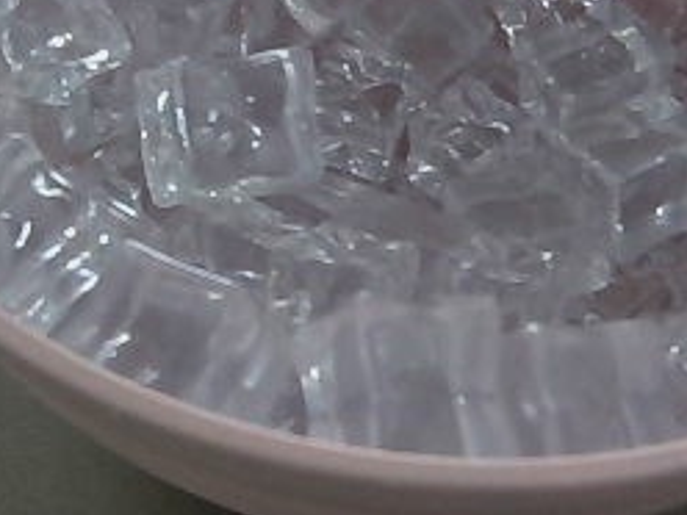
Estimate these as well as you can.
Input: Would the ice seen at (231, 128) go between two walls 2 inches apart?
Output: Yes.
